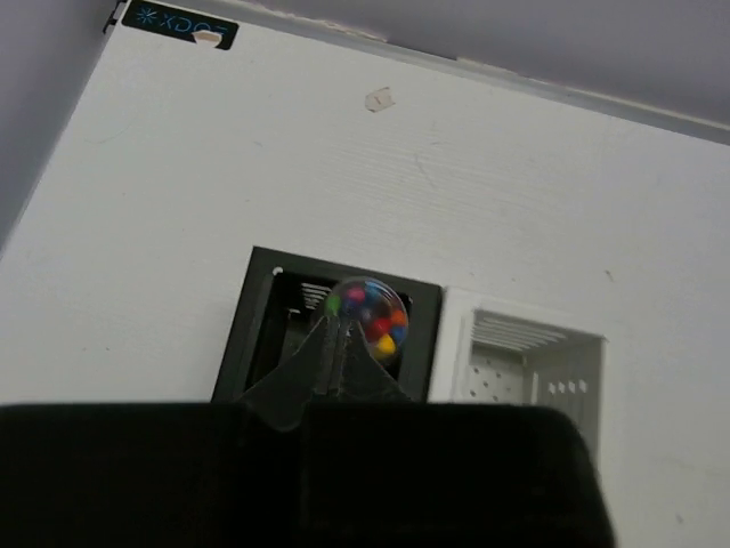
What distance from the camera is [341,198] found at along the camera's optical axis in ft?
1.313

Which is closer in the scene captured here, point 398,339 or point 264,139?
point 398,339

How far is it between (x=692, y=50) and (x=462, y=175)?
22.8 centimetres

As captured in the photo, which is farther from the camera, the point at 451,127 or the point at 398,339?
the point at 451,127

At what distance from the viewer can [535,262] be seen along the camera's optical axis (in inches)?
15.62

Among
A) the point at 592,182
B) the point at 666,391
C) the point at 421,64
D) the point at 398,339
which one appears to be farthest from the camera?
the point at 421,64

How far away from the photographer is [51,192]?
38.4 centimetres

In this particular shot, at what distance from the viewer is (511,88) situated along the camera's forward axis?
0.447 meters

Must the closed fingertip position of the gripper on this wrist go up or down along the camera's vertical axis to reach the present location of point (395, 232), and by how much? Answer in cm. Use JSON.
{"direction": "up", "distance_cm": 5.7}

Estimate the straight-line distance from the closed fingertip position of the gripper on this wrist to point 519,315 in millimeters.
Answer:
135

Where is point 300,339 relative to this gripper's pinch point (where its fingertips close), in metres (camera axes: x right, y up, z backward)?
(-0.038, -0.030, -0.196)

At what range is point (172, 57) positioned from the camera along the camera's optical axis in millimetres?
428

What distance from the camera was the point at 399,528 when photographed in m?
0.029

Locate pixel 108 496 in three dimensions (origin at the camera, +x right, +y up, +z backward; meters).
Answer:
(-0.017, -0.015, -0.030)

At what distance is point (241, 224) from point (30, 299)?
0.586 ft

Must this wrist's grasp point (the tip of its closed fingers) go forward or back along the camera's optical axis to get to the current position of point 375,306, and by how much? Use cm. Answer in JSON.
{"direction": "forward", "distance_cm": 7.2}

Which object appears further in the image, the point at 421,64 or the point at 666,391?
the point at 421,64

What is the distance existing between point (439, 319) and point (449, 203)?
0.614ft

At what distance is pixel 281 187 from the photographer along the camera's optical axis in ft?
1.310

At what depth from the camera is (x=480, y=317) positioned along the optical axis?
0.847 feet

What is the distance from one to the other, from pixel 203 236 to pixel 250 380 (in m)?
0.187

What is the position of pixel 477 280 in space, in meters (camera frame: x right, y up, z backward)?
(0.105, -0.002, -0.388)

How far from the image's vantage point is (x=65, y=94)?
415 mm

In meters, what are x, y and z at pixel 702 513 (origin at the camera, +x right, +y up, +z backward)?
(0.272, -0.184, -0.349)

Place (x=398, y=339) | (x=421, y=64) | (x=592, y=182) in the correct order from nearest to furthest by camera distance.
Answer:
1. (x=398, y=339)
2. (x=592, y=182)
3. (x=421, y=64)

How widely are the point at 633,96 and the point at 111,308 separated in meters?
0.533

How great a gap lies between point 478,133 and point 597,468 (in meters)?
0.311
